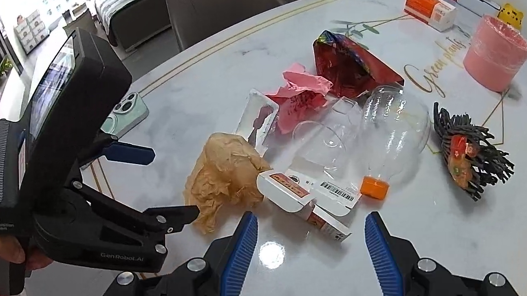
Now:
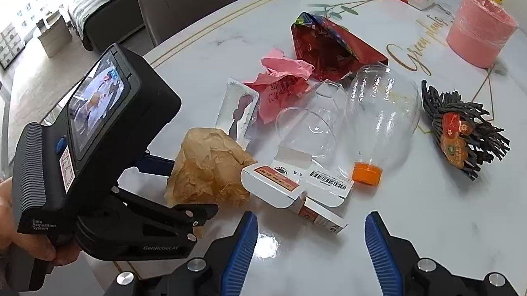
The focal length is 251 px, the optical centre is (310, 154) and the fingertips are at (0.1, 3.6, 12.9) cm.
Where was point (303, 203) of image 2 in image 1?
[311, 210]
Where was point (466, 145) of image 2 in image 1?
[471, 166]
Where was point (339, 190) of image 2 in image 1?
[346, 201]
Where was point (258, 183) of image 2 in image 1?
[272, 188]
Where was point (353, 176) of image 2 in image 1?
[361, 190]
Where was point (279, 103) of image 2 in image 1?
[297, 116]
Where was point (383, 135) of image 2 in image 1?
[393, 152]
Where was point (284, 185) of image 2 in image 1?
[295, 191]
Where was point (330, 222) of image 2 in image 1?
[335, 230]
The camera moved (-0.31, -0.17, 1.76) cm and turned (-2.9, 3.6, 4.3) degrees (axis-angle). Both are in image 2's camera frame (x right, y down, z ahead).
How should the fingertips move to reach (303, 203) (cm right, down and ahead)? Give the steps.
In image 1: (311, 210)
Lens distortion: small
With the camera's turn undone = (311, 210) rotated by (2.9, -3.6, -4.3) degrees = (299, 197)
Shift in y = 197 − 203 = -6 px, too small to triangulate
Depth ≈ 21.5 cm
Right of the camera = (x − centre x) × depth / focal length = (303 − 310) × 21.5 / 251 = -0.6 cm
Down from the camera = (y − centre y) × depth / focal length = (203 − 154) × 21.5 / 251 = 4.2 cm
From the fingertips = (right, down, depth) − fingertips = (-0.6, 4.2, 21.5) − (0.1, 3.6, 12.9) = (-0.7, 0.6, 8.6) cm
Between the fingers? no
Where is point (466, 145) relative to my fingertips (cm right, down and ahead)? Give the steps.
In image 1: (471, 166)
Lens distortion: too large to triangulate
Depth ≈ 24.1 cm
Right of the camera ≈ 17.3 cm
Down from the camera ≈ -1.1 cm
From the fingertips = (right, down, depth) − fingertips = (17.3, -1.1, 24.1) − (0.1, 3.6, 12.9) = (17.2, -4.7, 11.2) cm
Between the fingers? no
